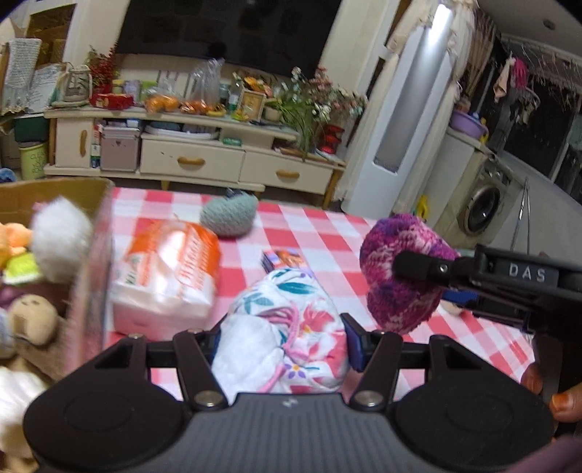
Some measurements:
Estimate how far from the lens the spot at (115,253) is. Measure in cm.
The depth is 29.3 cm.
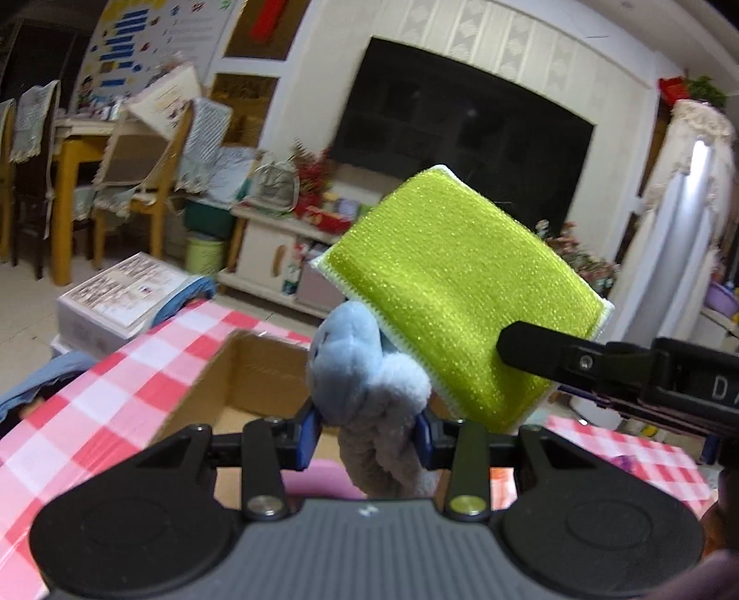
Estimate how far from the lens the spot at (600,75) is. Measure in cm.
The depth is 110.1 cm.
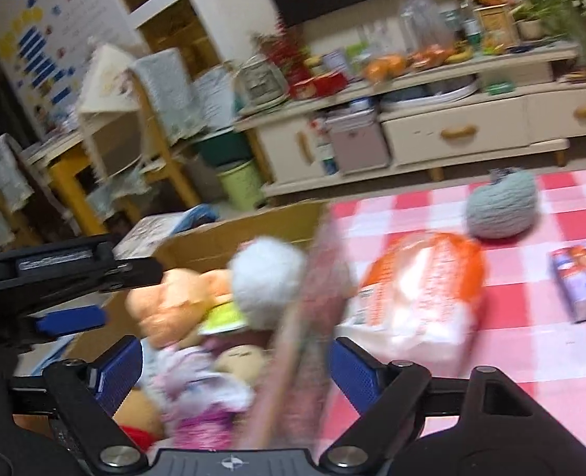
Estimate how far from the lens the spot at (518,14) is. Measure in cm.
The depth is 104.6 cm.
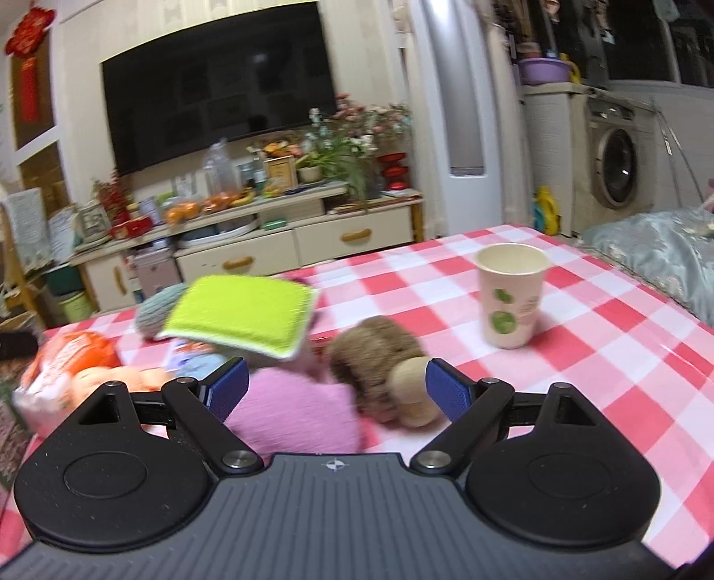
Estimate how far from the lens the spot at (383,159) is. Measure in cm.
The depth is 153.0 cm.
